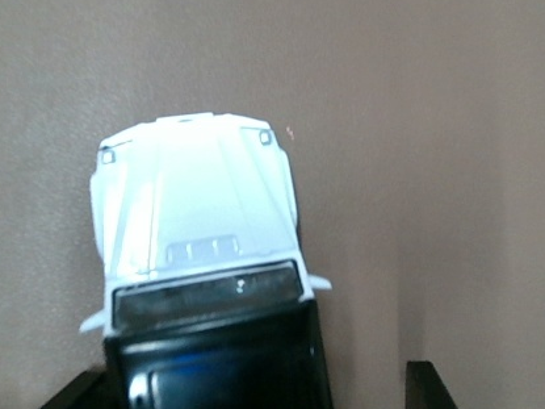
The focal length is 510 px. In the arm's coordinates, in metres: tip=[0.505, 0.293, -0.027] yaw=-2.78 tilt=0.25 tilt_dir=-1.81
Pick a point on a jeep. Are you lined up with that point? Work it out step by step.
Jeep: at (195, 218)
Going straight down, the gripper lands at: (257, 370)
Gap right in the image ≈ -0.018 m
Gap up in the image ≈ 0.048 m
Image right, in the arm's axes = (cos(yaw), sin(yaw)) = (cos(-2.78), sin(-2.78)) = (-0.935, -0.354)
Image up, in the arm's axes = (-sin(yaw), cos(yaw)) = (0.354, -0.935)
Move = gap right × image right + gap up × image up = -0.018 × (-0.935, -0.354) + 0.048 × (0.354, -0.935) = (0.034, -0.039) m
Goal = tip + move = (0.505, 0.293) + (0.034, -0.039) = (0.539, 0.254) m
Length of the move = √(0.034² + (-0.039)²) = 0.052 m
Lined up (within 0.02 m)? 0.052 ≥ 0.02, so no
